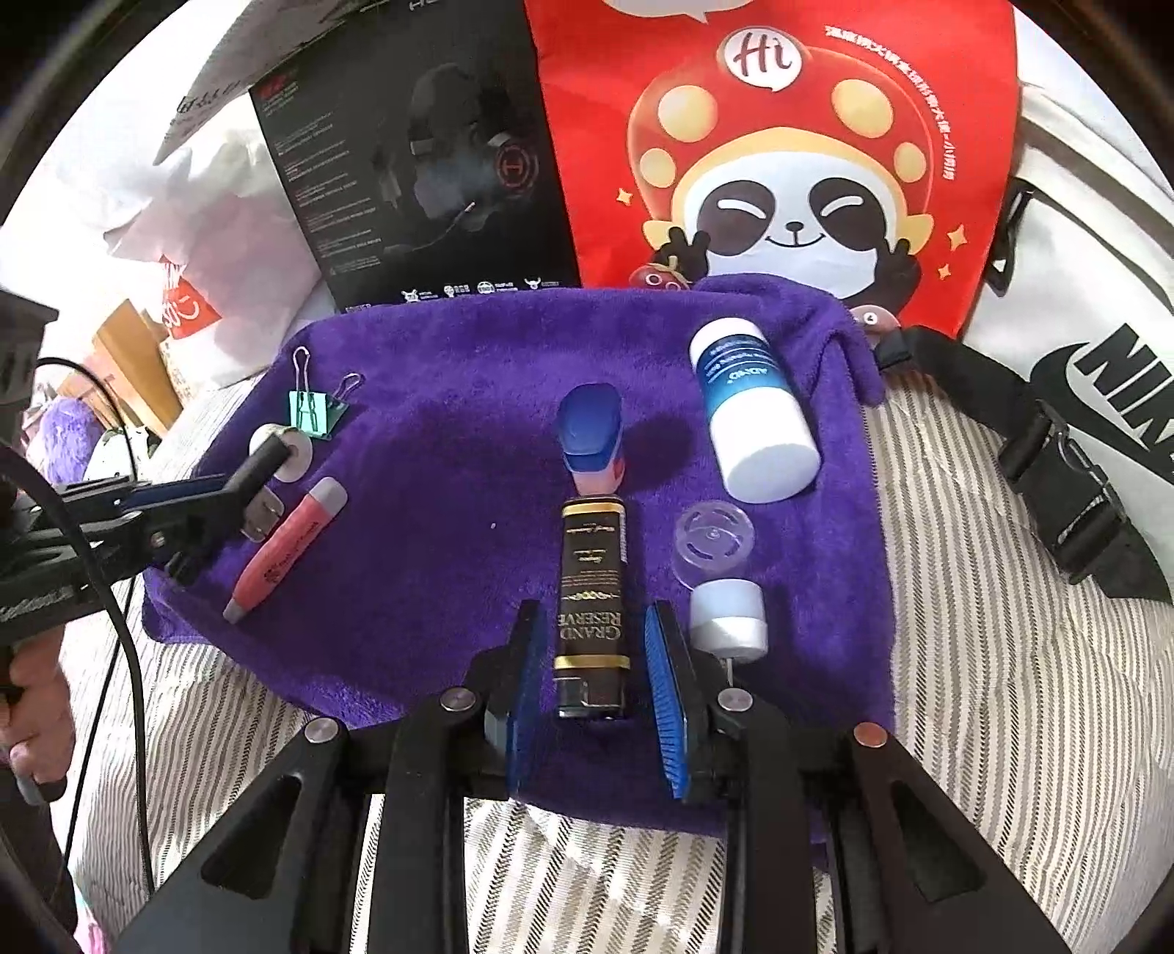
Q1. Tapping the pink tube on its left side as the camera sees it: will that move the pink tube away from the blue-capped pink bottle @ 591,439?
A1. No.

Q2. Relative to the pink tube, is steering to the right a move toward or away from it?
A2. Away from.

